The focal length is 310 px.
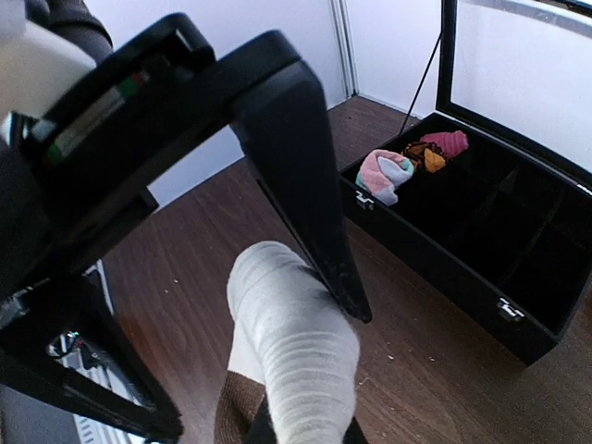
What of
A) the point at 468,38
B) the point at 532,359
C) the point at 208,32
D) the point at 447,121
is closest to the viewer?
the point at 532,359

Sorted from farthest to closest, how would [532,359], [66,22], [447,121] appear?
[447,121] > [532,359] > [66,22]

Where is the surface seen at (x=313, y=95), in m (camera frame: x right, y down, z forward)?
(0.003, -0.026, 0.062)

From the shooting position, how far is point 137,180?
62 millimetres

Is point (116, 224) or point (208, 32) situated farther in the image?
point (208, 32)

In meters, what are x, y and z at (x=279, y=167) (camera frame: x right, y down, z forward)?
(-0.004, -0.011, 0.065)

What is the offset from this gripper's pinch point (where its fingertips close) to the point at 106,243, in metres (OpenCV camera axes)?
(-0.074, -0.045, 0.010)

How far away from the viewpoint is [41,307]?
0.079 metres

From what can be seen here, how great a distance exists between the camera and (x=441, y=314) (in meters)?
0.342

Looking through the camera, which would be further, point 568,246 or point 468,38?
point 468,38

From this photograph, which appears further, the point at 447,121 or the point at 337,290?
the point at 447,121

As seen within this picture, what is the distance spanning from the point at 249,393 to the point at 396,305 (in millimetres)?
298

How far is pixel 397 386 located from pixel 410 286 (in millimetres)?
130

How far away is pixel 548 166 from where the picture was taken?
1.171 ft

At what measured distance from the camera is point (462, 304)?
331 millimetres

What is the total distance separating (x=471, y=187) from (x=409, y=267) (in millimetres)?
152

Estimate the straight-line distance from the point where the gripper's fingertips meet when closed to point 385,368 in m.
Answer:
0.266

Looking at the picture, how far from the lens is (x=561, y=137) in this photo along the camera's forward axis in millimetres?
349

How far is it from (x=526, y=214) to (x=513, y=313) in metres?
0.168

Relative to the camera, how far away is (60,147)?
0.054 meters

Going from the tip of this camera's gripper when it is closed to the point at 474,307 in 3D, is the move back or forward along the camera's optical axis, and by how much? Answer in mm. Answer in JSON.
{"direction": "forward", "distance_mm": 220}

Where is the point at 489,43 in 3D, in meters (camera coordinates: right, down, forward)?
(0.288, -0.269, 0.365)

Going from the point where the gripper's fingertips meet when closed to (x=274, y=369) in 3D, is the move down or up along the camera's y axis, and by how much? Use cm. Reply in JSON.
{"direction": "up", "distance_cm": 1.9}

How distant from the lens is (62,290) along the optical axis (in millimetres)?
94

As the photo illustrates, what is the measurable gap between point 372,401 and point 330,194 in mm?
305

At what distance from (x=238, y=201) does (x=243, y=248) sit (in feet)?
0.369

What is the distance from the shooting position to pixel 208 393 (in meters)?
0.329
